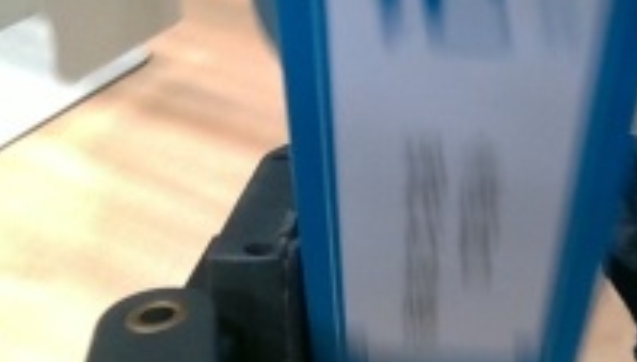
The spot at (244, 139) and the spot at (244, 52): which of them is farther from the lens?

The spot at (244, 52).

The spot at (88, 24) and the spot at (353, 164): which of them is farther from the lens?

The spot at (88, 24).

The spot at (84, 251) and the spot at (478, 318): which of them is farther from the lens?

The spot at (84, 251).

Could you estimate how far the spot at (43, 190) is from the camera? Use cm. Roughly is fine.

29 cm.

